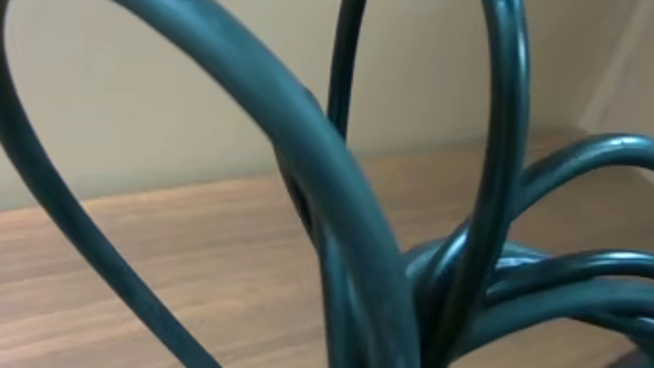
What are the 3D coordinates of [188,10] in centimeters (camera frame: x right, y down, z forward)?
(-1.3, -1.7, 6.1)

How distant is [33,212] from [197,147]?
0.170m

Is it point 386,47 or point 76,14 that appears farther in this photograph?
point 386,47

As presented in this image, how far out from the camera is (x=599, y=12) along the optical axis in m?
0.819

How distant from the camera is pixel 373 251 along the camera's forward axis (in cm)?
6.7

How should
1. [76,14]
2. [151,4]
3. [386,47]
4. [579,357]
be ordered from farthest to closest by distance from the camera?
1. [386,47]
2. [579,357]
3. [76,14]
4. [151,4]

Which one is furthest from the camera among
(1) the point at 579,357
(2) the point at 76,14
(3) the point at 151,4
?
(1) the point at 579,357

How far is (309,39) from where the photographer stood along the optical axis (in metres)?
0.655

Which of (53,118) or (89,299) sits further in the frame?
(53,118)

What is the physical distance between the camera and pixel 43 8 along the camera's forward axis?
20.69 inches

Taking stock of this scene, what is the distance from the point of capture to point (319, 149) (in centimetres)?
6.4

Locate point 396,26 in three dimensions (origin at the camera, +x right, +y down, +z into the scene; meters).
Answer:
(0.078, -0.175, 0.694)

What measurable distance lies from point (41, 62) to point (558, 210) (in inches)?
23.43

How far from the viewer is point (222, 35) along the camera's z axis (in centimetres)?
6.1

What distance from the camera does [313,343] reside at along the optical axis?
0.539 metres

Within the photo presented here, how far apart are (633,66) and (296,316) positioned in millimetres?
626

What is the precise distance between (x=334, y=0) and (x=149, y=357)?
15.08 inches

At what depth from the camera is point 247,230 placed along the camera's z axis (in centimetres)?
64.4

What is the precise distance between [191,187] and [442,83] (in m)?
0.331

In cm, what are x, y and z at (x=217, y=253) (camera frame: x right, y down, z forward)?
(-10.5, 6.7, 61.1)

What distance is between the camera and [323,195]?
6.6 centimetres

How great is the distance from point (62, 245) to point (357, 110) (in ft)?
1.156
